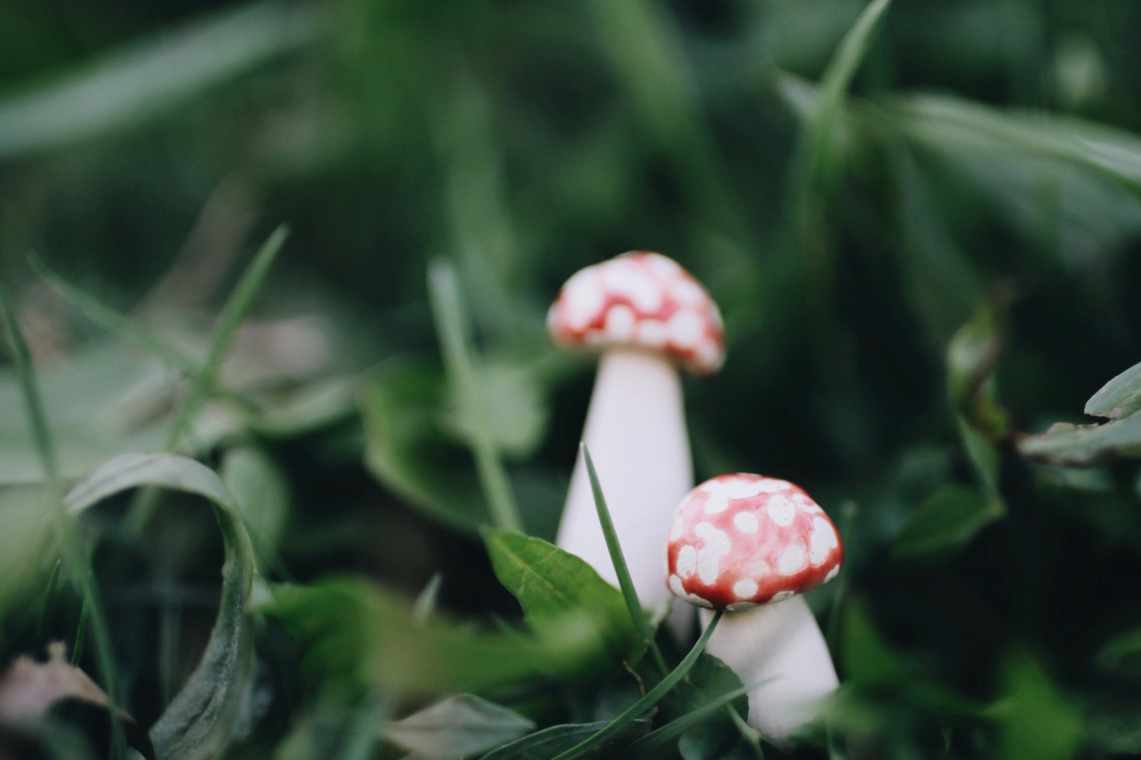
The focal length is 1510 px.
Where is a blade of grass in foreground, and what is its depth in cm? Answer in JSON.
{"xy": [65, 516], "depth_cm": 11.5}
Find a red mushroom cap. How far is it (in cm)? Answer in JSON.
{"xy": [639, 311], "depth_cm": 13.1}
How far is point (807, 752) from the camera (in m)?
0.113
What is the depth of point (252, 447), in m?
0.138
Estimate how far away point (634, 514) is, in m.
0.129
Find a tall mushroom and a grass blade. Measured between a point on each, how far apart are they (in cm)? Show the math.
Tall mushroom: at (636, 404), depth ≈ 13.4 cm
Grass blade: at (470, 393), depth ≈ 13.1 cm
Gap across the image ≈ 1.4 cm
Depth gap = 13.4 - 13.1 = 0.3 cm
Total distance = √(gap across the image² + depth gap²) = √(1.4² + 0.3²) = 1.4 cm
